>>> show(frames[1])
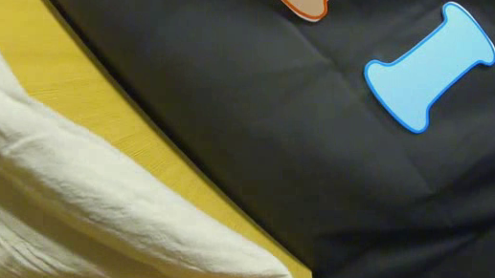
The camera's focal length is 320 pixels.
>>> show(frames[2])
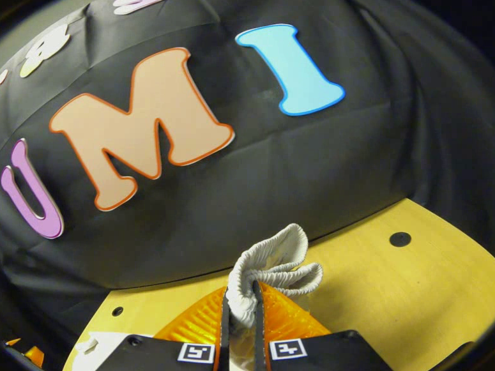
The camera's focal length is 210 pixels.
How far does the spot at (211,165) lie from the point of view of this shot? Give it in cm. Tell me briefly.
Approximately 38.5 cm.
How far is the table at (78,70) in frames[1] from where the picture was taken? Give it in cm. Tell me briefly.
51.3 cm, roughly.
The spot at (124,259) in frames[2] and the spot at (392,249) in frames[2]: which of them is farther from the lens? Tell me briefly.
The more distant is the spot at (124,259) in frames[2].
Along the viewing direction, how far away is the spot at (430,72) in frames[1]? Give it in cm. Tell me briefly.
Estimated at 46.9 cm.
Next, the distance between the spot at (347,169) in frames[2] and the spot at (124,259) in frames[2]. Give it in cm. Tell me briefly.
About 62.7 cm apart.
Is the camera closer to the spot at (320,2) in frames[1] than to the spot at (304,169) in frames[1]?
yes
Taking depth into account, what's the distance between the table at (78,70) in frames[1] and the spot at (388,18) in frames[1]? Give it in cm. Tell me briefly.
I get 57.0 cm.
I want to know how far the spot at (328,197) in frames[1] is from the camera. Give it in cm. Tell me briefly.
I'd say 55.1 cm.
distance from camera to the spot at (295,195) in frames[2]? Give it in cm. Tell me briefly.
Somewhere near 41.9 cm.
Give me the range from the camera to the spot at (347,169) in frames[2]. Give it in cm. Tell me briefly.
Roughly 41.1 cm.
